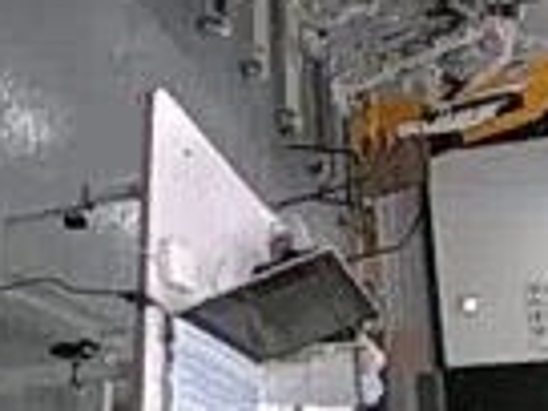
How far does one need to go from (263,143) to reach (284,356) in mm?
2934

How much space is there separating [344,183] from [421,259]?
9.265ft

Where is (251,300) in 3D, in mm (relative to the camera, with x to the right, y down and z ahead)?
(-32, 127, 1210)

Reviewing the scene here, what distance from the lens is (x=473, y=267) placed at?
8238 mm

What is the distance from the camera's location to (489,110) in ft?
21.27

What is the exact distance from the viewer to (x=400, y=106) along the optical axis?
6.74 m

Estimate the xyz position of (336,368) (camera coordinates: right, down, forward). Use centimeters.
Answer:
(10.4, 27.7, 153.3)

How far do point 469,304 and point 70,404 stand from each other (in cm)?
639.7

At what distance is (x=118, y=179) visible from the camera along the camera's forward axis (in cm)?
273.6

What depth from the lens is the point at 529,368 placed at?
813.7 centimetres

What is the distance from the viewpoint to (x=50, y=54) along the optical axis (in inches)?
95.77

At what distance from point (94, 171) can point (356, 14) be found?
3253 millimetres

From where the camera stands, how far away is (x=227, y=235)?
1.47 m

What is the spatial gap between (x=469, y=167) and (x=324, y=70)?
2921 mm

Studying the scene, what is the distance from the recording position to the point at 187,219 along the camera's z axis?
1.29 metres

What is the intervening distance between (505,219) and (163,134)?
7.30 meters

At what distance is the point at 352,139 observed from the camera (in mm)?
6624

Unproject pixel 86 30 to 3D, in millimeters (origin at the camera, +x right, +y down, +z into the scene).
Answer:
(-582, -544, 2650)
